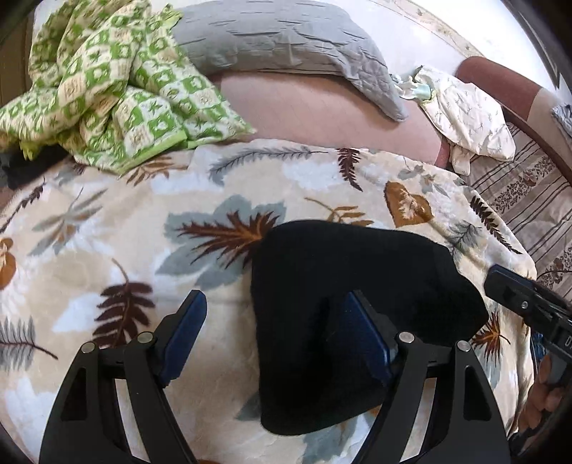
1. what's the real distance the leaf-patterned blanket @ column 125, row 243 to pixel column 337, row 289
Use a full sentence.
Pixel column 337, row 289 lies at a distance from the leaf-patterned blanket @ column 125, row 243 of about 22.2 cm.
2. camera to pixel column 337, row 289 distance pls
Use a full sentence.
The distance between the lens and pixel column 337, row 289 is 14.5 cm.
3. Give me the depth of the leaf-patterned blanket @ column 125, row 243. Use a full sentence.
The distance between the lens and the leaf-patterned blanket @ column 125, row 243 is 20.7 cm.
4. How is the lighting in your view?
Bright, with the scene clearly visible
5. Could you estimate how far pixel column 214, row 126 is from the camera? Use a full sentence.
From the lens, pixel column 214, row 126 is about 34.4 cm away.
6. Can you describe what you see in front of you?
I see a dark, folded piece of fabric lying on a cream cover printed with leaves in brown and grey. Behind it are a grey pillow, a pinkish-brown cushion or backrest, and a bunched green and white cloth with pom-pom trim. Black gripper parts reach in from the bottom, and a hand is partly visible at the right edge.
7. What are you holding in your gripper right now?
Nothing that I can see
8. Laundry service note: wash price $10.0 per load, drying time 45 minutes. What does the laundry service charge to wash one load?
The wash price is $10.0 per load.
